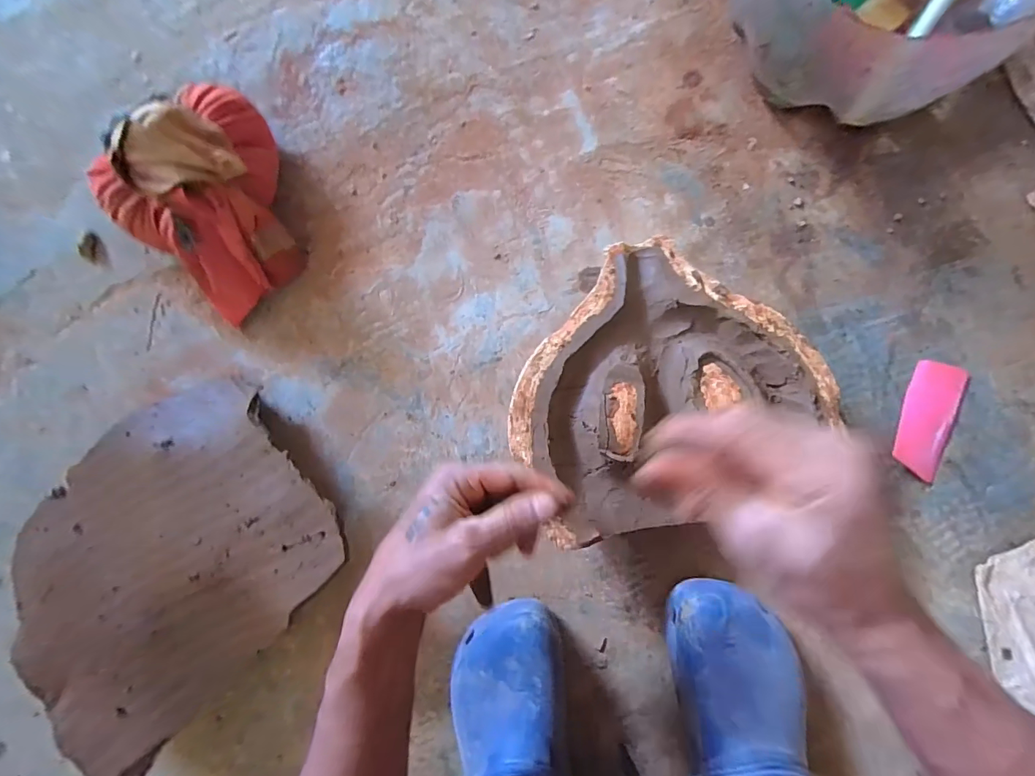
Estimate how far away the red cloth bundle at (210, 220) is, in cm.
43.4
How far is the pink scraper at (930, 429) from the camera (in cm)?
42.4
